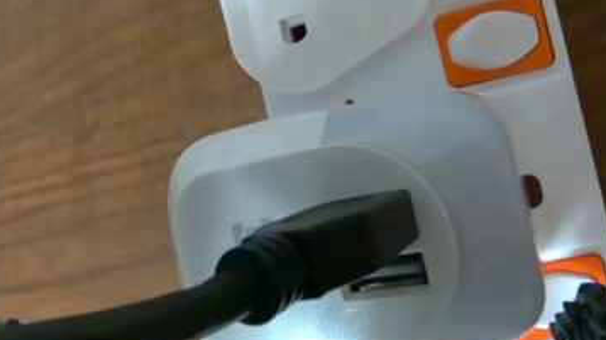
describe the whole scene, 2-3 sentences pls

A white power strip with white switches set in orange surrounds runs down the right side, over a brown wood-grain surface. A rounded white adapter sits on it with a black cable plugged in and an open slot beside the connector. Another white plug-like piece is partly visible at the top, and something black and ridged pokes in at the lower right edge.

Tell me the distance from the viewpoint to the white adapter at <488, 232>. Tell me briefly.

Looks like 8.4 centimeters.

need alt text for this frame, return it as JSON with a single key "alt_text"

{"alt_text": "Close-up of a black cable plugged into a white adapter on a white power strip with orange-framed switches, on a wooden surface"}

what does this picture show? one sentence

A close view of a black connector plugged into a rounded white adapter on a white and orange power strip, with brown wood grain behind it.

